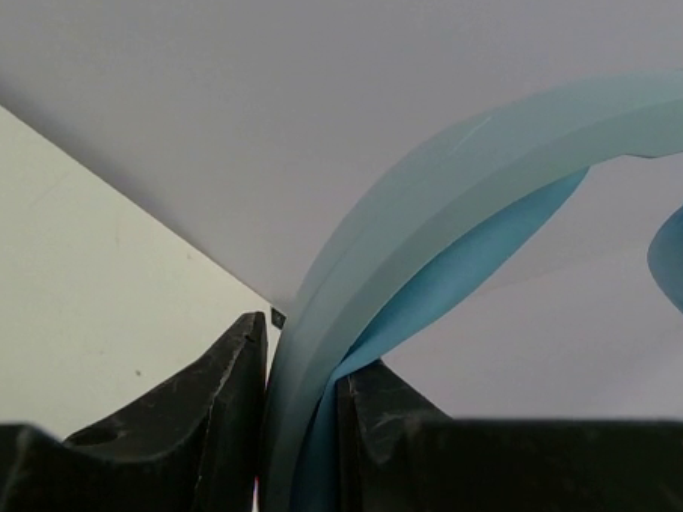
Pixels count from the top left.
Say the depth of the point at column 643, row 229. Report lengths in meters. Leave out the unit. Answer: 0.900
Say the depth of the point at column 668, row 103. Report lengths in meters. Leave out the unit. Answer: 0.104
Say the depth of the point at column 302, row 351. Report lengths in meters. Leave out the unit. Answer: 0.113
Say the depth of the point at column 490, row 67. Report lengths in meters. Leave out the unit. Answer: 0.633
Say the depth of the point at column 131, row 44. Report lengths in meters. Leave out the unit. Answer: 0.571
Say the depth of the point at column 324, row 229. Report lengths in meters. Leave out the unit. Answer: 0.842
